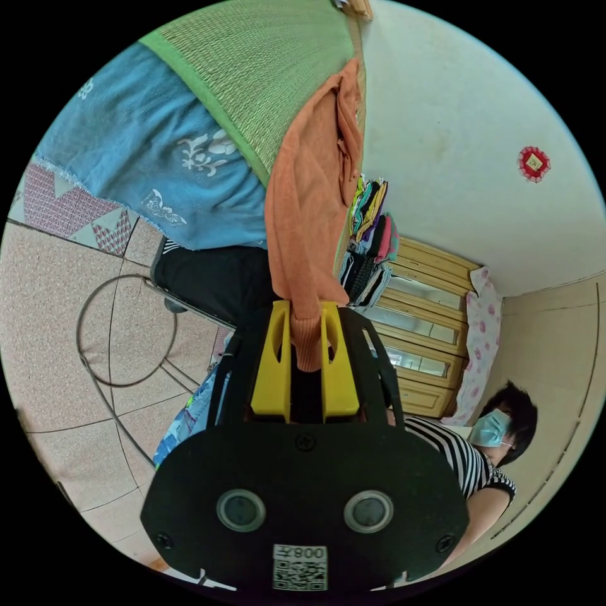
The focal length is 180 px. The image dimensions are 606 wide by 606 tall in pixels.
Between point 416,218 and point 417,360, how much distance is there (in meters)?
1.85

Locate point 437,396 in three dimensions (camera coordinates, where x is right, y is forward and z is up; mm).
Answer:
(1893, 1979, -1251)

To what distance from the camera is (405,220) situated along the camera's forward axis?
1941 mm

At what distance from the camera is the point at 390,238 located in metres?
1.79

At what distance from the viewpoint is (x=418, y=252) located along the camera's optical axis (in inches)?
86.91

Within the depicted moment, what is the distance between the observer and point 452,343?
2049mm

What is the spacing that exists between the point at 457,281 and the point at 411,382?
5.441 ft

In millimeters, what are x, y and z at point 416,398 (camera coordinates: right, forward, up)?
(1541, 2015, -1239)

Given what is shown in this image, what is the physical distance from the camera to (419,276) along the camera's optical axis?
2.17 m

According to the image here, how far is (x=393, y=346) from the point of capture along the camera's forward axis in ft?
7.00

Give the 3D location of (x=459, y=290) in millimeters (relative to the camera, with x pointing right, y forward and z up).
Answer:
(2337, 2103, 280)

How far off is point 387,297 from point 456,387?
5.880ft

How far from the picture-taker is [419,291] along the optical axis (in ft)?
7.15

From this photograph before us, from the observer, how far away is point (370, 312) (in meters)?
2.19

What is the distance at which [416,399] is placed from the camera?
201.4 cm

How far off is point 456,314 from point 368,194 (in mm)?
2155
